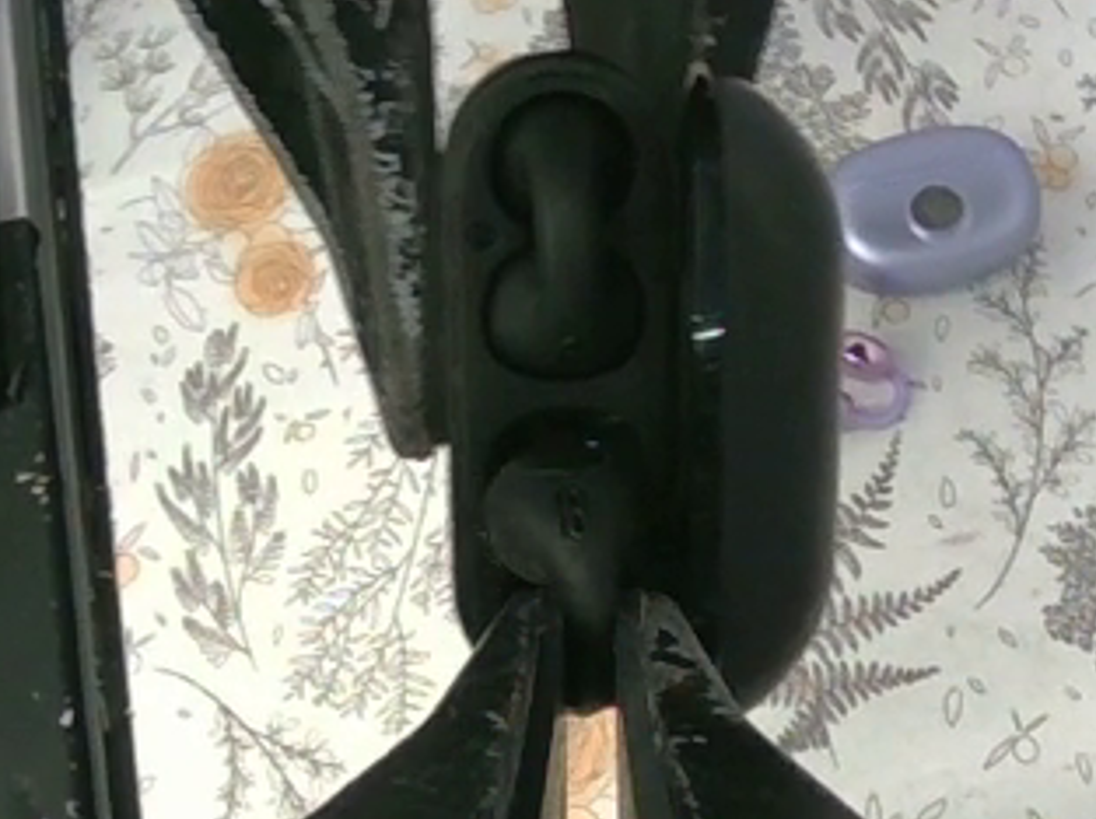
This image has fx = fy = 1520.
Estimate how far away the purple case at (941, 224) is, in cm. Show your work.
True span ≈ 4.7 cm
Edge pixels: (925, 129), (952, 288)
Span in the image = √((952 − 925)² + (288 − 129)²) = 161 px
Distance = focal length × true span ÷ span in the image = 1520 × 4.7 ÷ 161 = 44.4 cm
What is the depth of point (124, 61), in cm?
52.9
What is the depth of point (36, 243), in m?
0.50
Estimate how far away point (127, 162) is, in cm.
51.0
